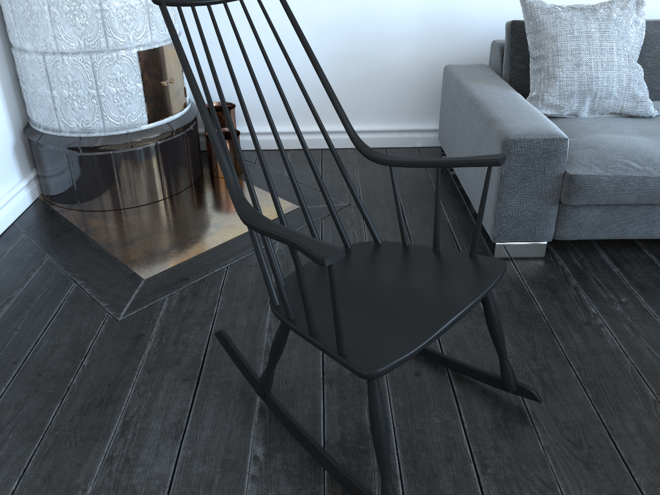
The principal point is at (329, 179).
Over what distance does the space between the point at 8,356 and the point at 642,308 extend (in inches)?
76.5

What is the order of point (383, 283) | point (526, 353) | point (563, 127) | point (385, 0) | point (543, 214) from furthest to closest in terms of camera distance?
point (385, 0) → point (563, 127) → point (543, 214) → point (526, 353) → point (383, 283)

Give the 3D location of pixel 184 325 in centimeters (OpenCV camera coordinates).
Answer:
(-45, 45, 177)

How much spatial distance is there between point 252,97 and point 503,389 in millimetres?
1990

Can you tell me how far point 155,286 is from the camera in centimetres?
196

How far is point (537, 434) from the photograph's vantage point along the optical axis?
139 centimetres

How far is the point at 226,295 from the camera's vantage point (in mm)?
1904

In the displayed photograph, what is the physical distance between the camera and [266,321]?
1.78 metres

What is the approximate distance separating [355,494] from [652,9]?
271 centimetres

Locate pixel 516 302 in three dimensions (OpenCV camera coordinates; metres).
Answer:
(0.61, 0.40, 1.85)

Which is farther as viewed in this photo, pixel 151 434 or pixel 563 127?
pixel 563 127

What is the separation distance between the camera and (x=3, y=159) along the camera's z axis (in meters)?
2.36

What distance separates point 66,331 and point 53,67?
1.06 metres

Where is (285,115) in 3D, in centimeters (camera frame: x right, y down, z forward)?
(-24, -34, 303)

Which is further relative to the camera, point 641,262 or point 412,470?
point 641,262

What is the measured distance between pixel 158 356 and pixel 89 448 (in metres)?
0.32

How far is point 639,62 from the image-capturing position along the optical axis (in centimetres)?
250

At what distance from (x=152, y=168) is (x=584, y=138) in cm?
176

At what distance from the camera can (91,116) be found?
7.57ft

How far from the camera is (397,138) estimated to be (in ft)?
10.1

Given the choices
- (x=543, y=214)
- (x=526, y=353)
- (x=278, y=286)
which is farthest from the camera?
(x=543, y=214)

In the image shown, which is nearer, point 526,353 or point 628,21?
point 526,353

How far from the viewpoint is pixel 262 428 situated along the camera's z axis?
1.41 metres
